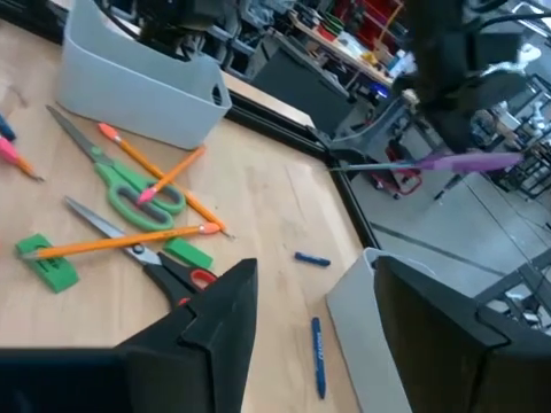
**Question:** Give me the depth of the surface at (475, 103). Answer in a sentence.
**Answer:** The surface at (475, 103) appears at a camera distance of 14.0 inches.

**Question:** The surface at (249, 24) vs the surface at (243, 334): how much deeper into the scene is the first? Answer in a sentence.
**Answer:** The front-to-back separation from the surface at (243, 334) back to the surface at (249, 24) is 76.6 inches.

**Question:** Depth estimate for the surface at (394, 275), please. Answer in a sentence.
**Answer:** Relative to the camera, the surface at (394, 275) sits at a depth of 3.6 inches.

